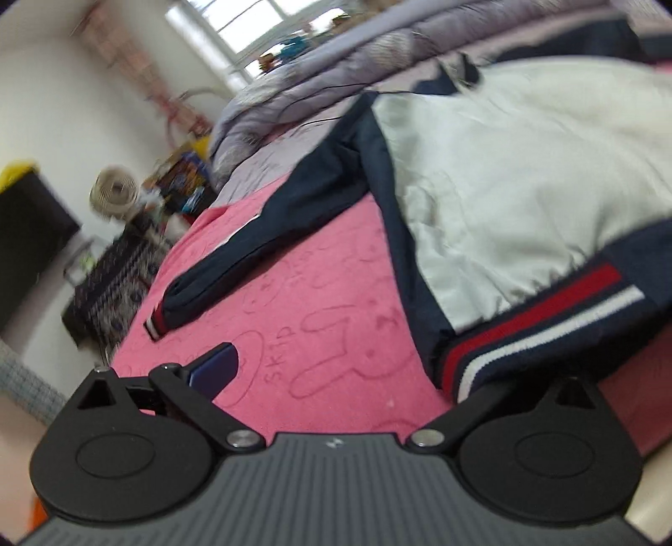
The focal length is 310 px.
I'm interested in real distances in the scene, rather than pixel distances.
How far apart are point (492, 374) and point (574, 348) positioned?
2.9 cm

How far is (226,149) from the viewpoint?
3.529ft

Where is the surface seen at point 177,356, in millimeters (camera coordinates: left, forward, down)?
(186, 322, 97)

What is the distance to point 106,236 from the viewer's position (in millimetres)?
1491

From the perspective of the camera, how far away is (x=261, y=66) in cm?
248.3

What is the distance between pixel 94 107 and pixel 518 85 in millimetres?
2690

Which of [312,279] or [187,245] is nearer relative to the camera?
[312,279]

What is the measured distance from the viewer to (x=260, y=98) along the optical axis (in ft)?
3.241

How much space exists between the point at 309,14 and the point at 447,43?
7.791 ft

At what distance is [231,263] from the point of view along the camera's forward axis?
14.38 inches

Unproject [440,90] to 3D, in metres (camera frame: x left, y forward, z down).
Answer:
(-0.173, 0.452, -0.312)

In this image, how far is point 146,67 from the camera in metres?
1.820

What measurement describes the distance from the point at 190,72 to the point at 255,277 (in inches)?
102.55

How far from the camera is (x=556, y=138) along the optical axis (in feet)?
0.662

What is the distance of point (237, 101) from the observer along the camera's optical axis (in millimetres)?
1020

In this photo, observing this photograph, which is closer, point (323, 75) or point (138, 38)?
point (323, 75)

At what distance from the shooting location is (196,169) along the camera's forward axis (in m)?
1.926

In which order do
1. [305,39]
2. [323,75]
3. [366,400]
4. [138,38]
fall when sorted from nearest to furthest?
[366,400], [323,75], [138,38], [305,39]

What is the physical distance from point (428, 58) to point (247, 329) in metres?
0.992

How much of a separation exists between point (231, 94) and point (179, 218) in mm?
1211

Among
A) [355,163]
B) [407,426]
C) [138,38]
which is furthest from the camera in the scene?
[138,38]

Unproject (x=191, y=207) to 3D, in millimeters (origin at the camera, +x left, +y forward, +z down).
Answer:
(905, 1768, -404)

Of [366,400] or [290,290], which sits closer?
[366,400]
